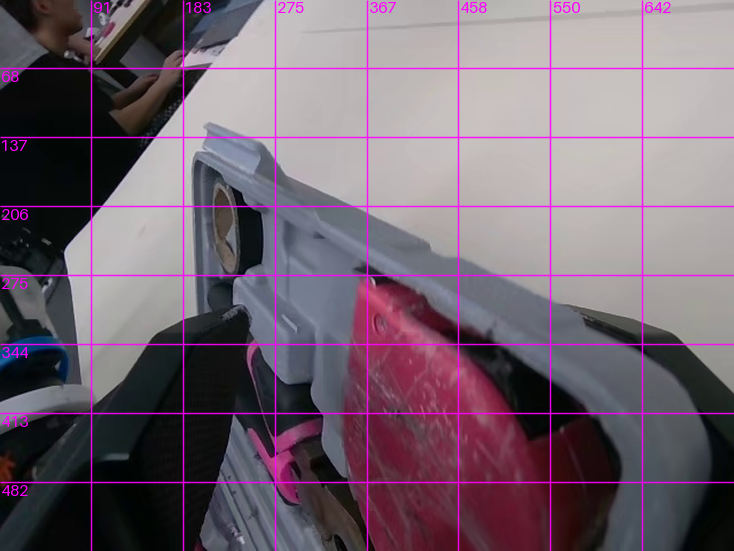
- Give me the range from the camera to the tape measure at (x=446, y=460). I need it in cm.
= 7.0
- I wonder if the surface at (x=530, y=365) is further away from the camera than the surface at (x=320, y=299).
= no
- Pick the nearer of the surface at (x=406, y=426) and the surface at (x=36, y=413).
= surface at (x=406, y=426)
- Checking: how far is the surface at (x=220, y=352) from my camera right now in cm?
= 8.4
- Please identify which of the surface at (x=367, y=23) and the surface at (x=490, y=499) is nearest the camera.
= surface at (x=490, y=499)
